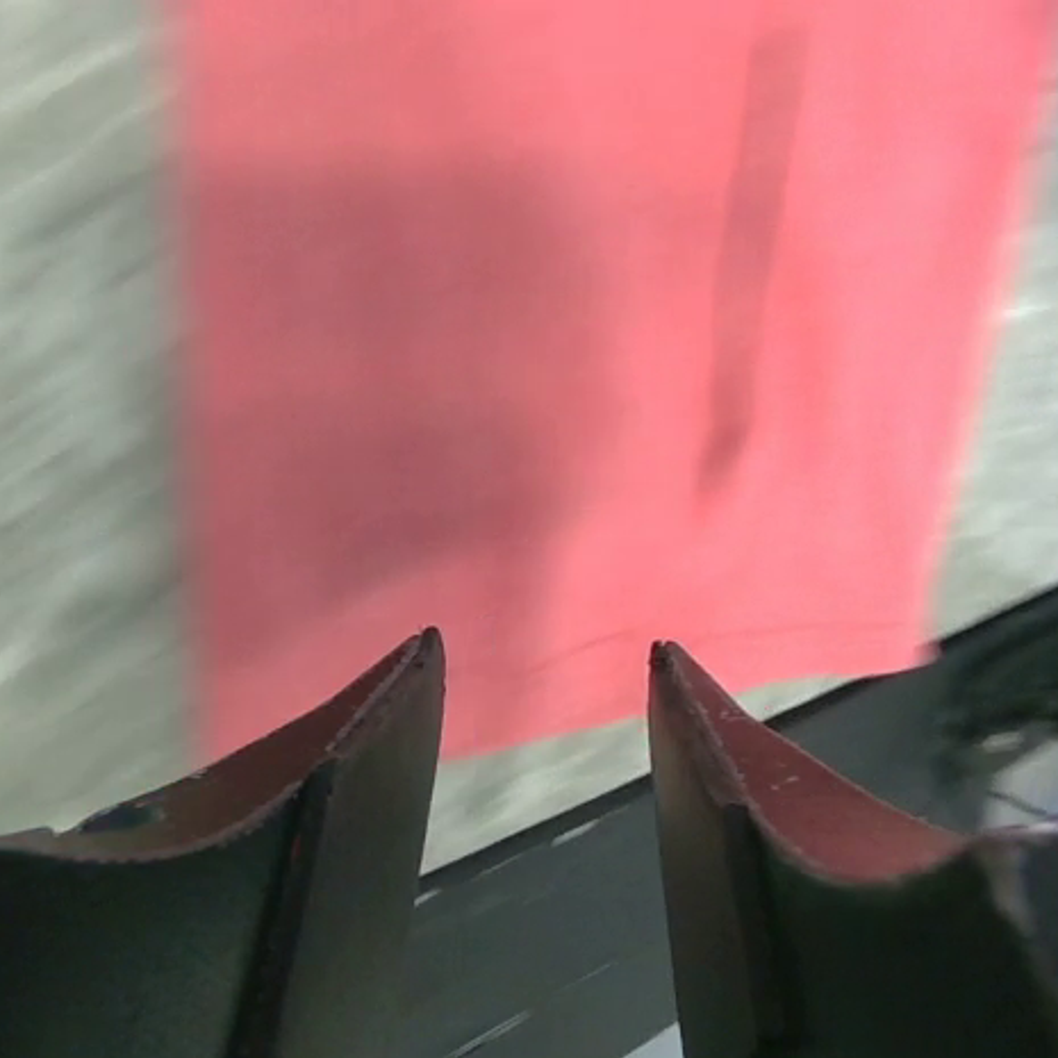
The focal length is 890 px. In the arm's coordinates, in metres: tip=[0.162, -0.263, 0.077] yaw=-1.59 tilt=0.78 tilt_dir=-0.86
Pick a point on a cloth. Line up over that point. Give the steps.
Cloth: pixel (590, 306)
Where the gripper would land: (372, 531)
Offset right in the picture ≈ 0.059 m
Offset up in the picture ≈ 0.046 m
Picture right, in the arm's axes = (cos(yaw), sin(yaw)) = (cos(-1.59), sin(-1.59)) = (-0.019, -1.000)
Picture up, in the arm's axes = (-sin(yaw), cos(yaw)) = (1.000, -0.019)
Move = offset right × picture right + offset up × picture up = 0.059 × (-0.019, -1.000) + 0.046 × (1.000, -0.019) = (0.045, -0.060) m
Target = tip + move = (0.162, -0.263) + (0.045, -0.060) = (0.207, -0.323) m
Length of the move = √(0.045² + (-0.060)²) = 0.075 m
Already lined up (within 0.02 m)? 0.075 ≥ 0.02, so no
